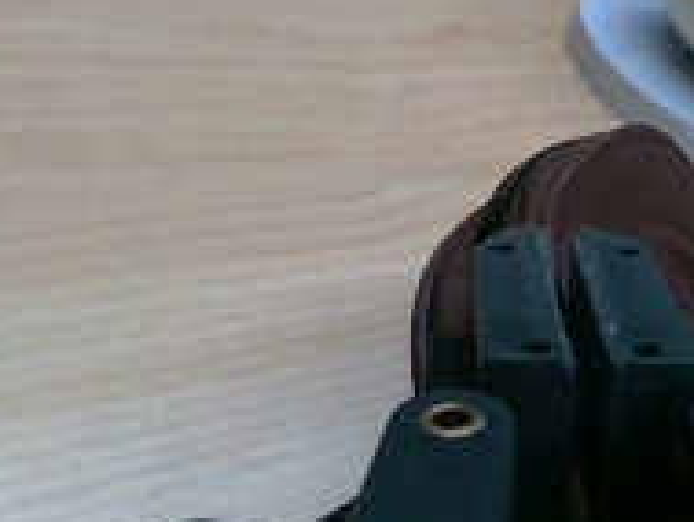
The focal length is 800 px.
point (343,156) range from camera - 0.251 m
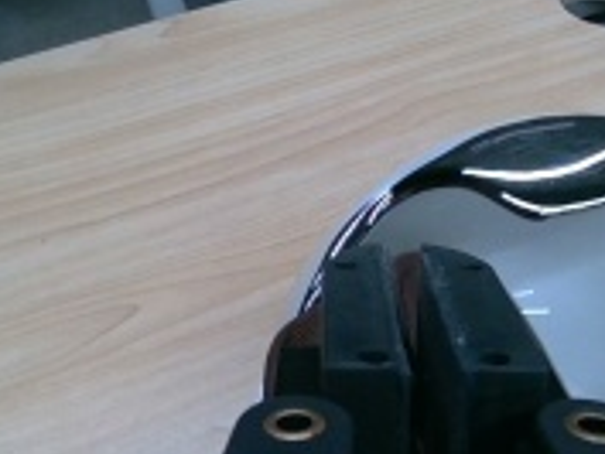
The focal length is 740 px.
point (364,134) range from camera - 0.333 m
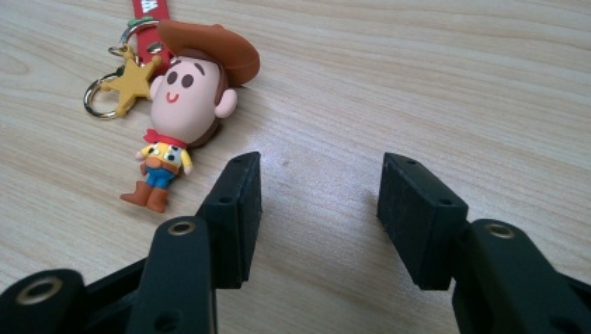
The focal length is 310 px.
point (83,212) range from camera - 0.111 m
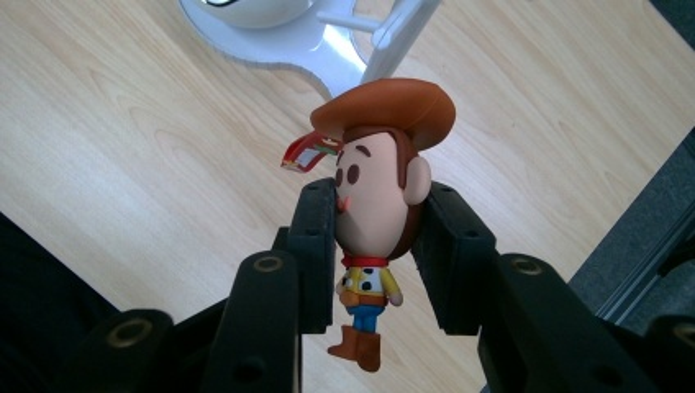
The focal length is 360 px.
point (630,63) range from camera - 0.386 m
